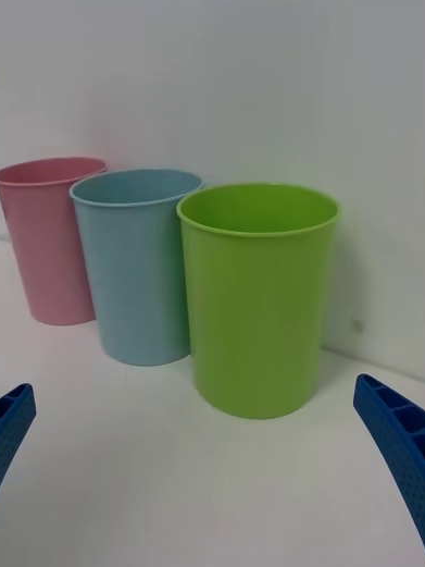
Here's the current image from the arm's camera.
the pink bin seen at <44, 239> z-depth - 57.5 centimetres
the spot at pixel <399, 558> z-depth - 34.9 centimetres
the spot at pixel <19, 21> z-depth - 63.9 centimetres
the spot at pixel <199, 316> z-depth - 45.3 centimetres
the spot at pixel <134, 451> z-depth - 44.1 centimetres
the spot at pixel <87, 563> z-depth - 34.4 centimetres
